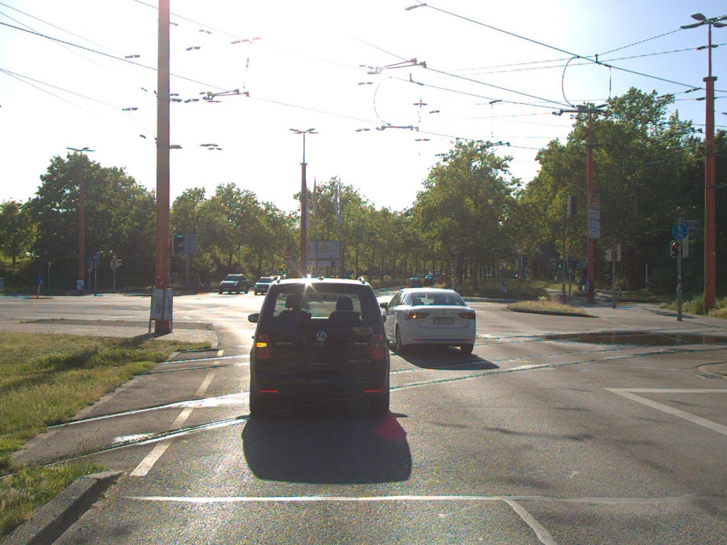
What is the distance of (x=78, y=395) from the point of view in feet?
35.7

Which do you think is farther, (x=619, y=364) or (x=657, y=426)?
(x=619, y=364)

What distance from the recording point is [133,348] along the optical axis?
63.1 feet

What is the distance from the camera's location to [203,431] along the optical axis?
8830 mm

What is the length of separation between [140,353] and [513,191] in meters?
66.0

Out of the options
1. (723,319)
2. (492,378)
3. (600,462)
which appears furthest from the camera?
(723,319)

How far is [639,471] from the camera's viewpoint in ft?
23.5

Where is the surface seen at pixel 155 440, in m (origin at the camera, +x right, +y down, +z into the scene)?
(-2.13, 1.65, 8.31)

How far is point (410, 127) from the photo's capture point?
830 inches

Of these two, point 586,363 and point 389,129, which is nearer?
point 586,363

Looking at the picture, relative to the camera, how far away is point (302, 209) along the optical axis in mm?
64123

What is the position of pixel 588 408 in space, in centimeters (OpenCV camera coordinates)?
(299, 173, 1074)

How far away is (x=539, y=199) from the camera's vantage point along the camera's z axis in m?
75.9

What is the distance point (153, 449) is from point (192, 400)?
3.35 m

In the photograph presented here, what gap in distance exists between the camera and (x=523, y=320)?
3117cm

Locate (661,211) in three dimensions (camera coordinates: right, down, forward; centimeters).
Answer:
(2715, -534, 7365)

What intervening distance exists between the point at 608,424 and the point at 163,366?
9026 millimetres

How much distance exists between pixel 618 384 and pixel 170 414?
7737 millimetres

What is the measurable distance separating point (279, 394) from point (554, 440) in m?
3.01

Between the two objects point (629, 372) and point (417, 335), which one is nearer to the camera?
point (629, 372)

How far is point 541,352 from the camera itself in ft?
64.9

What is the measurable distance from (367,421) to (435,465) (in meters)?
2.58

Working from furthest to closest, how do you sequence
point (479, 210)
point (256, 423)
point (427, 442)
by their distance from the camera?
point (479, 210) → point (256, 423) → point (427, 442)
